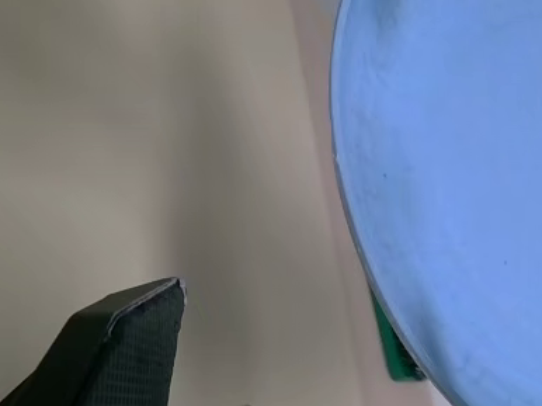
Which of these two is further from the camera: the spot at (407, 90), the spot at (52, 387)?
Looks like the spot at (407, 90).
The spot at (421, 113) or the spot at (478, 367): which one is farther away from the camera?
The spot at (421, 113) is deeper.
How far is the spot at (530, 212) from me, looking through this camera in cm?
15.1 centimetres or so.
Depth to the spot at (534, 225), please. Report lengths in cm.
Roughly 15.0 centimetres.
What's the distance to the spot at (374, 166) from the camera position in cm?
Roughly 14.1 centimetres from the viewpoint.
